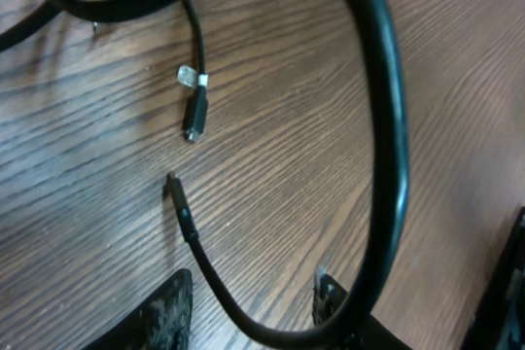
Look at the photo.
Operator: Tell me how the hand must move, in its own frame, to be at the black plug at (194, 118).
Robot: left: 3.5 cm, up: 2.2 cm and forward: 10.6 cm
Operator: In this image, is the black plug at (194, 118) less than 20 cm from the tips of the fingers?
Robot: yes
